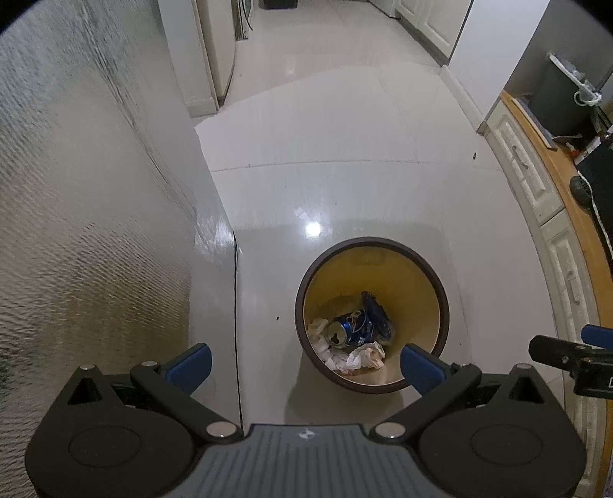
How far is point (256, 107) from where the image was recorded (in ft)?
3.002

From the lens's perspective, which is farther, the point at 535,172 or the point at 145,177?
the point at 535,172

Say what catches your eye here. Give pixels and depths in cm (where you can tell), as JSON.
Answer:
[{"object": "wooden counter", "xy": [551, 161]}, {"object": "black cable", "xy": [235, 302]}, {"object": "crushed blue can", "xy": [350, 328], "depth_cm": 56.6}, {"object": "tall textured metallic appliance", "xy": [88, 215], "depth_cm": 13.2}, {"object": "round bin", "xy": [440, 303], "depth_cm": 43.7}, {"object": "dark blue wrapper", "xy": [377, 312], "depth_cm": 59.8}]

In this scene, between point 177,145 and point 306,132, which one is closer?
point 177,145

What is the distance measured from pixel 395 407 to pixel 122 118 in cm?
72.1

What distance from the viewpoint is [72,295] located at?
0.119m

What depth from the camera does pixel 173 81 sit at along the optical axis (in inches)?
9.73

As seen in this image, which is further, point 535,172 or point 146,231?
point 535,172

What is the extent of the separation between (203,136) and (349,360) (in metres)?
0.850

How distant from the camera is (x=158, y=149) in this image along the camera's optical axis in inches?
9.13

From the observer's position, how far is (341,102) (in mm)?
940

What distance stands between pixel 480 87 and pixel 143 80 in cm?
127.0

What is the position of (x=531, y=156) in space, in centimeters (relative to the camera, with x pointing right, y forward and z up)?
(77.9, 68.8, 42.5)

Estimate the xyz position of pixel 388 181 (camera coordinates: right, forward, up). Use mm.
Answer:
(253, 820, 303)

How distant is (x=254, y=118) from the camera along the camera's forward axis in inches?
35.13

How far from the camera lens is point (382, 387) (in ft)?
1.273

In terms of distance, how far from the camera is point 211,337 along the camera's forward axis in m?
0.408

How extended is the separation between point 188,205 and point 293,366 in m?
0.449
